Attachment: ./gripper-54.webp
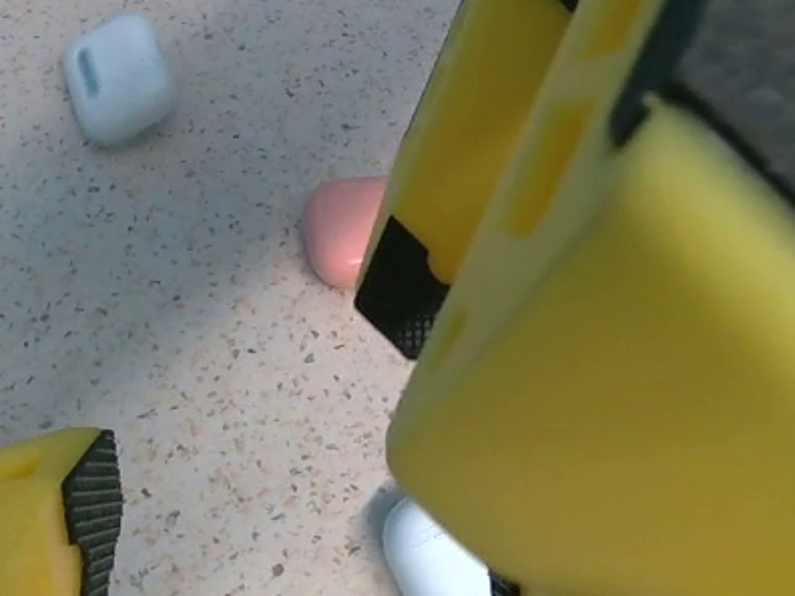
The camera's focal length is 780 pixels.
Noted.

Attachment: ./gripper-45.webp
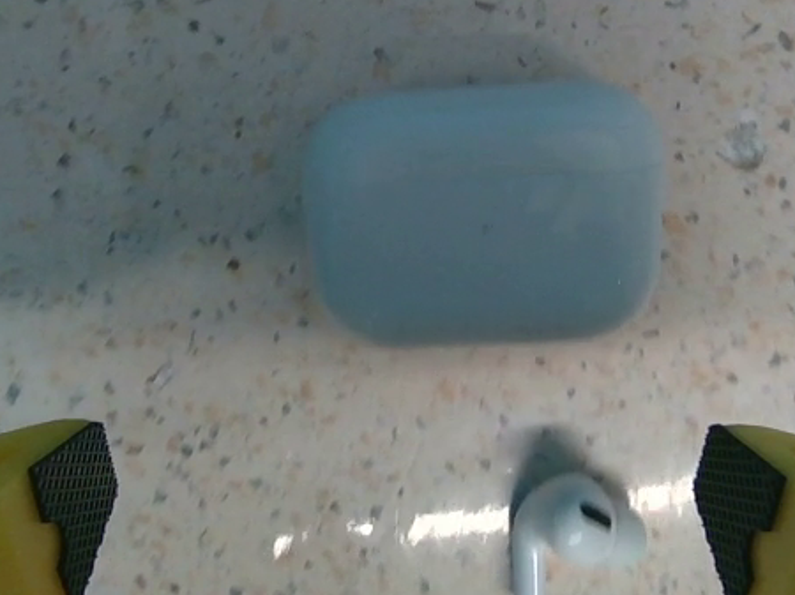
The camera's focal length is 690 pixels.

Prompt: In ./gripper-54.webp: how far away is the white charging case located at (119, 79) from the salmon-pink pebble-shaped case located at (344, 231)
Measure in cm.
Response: 12.5 cm

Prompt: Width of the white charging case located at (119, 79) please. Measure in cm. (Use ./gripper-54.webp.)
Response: 4.6 cm

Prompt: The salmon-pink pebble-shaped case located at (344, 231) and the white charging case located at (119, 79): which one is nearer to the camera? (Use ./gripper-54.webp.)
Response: the salmon-pink pebble-shaped case

